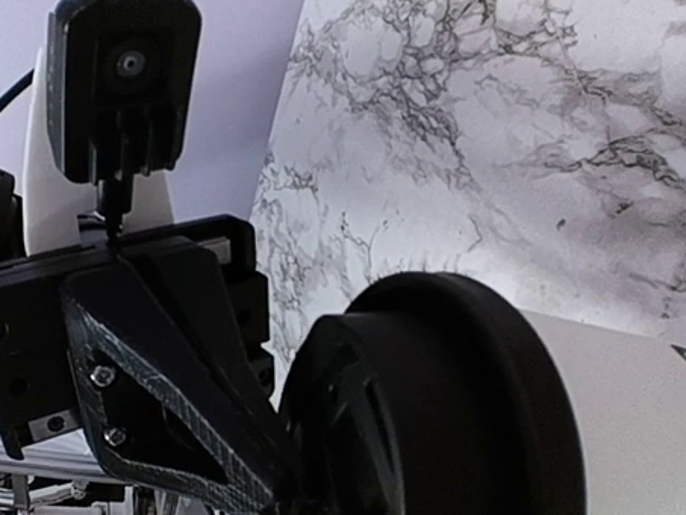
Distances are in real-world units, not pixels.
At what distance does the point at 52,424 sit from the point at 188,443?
50 mm

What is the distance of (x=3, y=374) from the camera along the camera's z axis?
124 mm

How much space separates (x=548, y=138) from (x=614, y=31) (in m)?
0.056

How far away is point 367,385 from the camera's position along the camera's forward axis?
0.280 feet

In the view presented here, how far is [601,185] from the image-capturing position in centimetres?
18.8

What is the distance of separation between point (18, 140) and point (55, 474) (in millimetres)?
498

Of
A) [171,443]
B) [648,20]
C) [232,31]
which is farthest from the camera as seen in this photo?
[232,31]

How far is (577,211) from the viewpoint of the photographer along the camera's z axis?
0.198 metres

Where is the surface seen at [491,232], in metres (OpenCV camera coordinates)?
(0.071, -0.012, 0.245)

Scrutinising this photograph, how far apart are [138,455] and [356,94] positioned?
0.333 m

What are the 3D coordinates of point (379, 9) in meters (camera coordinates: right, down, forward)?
(0.032, -0.195, 0.383)

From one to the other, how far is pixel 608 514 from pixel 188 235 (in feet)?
0.475

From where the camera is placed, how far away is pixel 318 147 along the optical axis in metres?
0.456

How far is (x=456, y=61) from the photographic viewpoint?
28.5cm

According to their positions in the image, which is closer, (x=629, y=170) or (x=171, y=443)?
(x=171, y=443)

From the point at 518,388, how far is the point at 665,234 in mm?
124

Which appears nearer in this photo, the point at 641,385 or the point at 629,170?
the point at 641,385

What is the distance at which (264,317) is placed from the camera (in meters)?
0.189

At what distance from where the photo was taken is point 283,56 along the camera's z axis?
0.621 metres

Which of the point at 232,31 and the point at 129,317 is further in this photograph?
the point at 232,31

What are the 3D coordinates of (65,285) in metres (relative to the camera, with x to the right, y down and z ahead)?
(-0.070, 0.007, 0.120)

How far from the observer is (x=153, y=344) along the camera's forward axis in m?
0.114

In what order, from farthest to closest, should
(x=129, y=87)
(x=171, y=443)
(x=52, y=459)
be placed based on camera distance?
(x=52, y=459) → (x=171, y=443) → (x=129, y=87)
